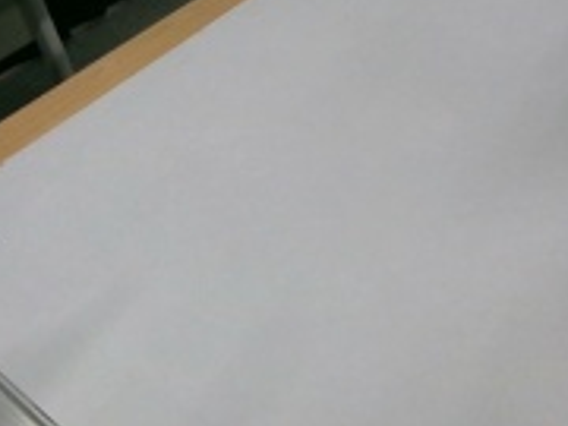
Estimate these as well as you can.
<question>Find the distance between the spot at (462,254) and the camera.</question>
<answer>around 299 millimetres</answer>
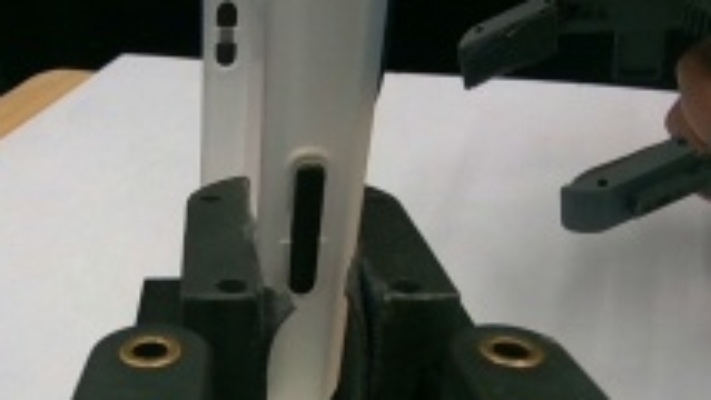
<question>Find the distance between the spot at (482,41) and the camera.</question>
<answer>around 300 millimetres</answer>
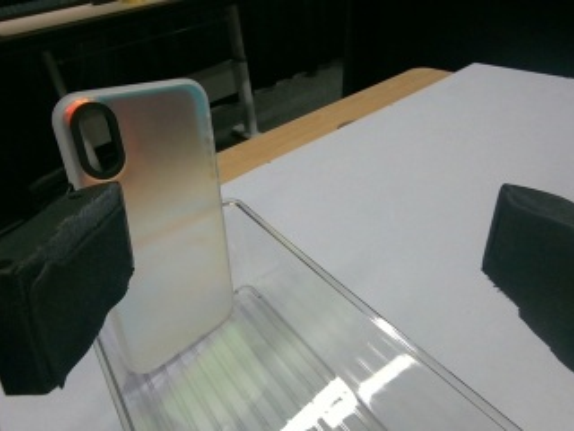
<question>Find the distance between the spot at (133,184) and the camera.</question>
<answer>around 179 millimetres</answer>
